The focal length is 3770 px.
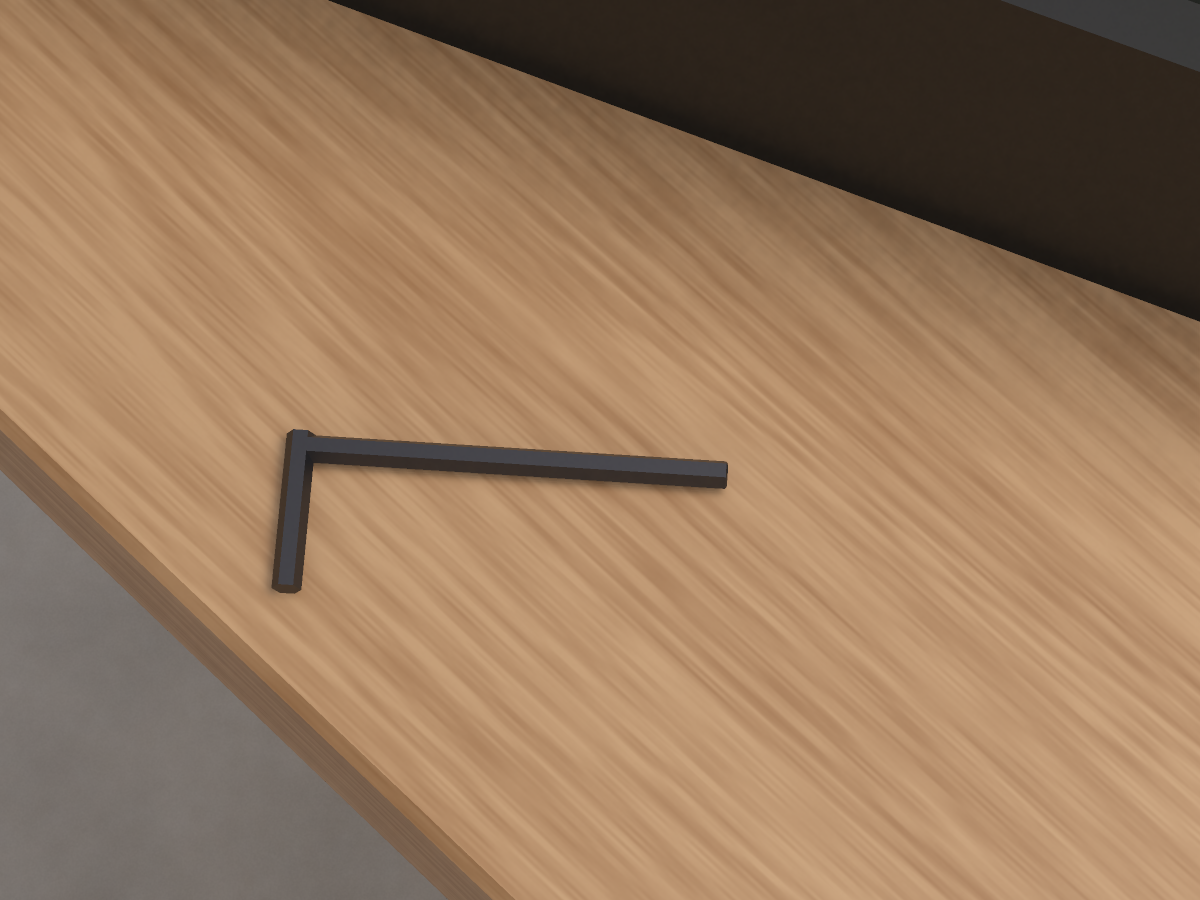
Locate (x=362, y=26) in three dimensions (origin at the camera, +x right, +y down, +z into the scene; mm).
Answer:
(-38, -68, 609)

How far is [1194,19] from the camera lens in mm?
527

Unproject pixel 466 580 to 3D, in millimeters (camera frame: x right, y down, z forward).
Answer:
(-20, 20, 574)

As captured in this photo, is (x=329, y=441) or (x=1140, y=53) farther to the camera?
(x=329, y=441)

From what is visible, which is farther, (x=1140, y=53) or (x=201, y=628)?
(x=201, y=628)

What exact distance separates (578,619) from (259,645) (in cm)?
4.8

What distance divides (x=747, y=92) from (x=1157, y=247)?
67 millimetres

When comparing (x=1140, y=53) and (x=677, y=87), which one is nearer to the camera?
(x=1140, y=53)

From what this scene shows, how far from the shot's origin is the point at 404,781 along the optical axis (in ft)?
1.844

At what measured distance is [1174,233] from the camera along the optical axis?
569 millimetres

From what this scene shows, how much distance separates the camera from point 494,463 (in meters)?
0.577

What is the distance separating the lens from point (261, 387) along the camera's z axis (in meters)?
0.585

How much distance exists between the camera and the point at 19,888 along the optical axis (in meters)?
1.247

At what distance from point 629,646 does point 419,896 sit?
692 mm

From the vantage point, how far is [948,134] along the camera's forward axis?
1.867 ft

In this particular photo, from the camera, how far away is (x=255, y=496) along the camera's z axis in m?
0.578

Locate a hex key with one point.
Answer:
(453,460)

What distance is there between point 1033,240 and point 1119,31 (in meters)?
0.068
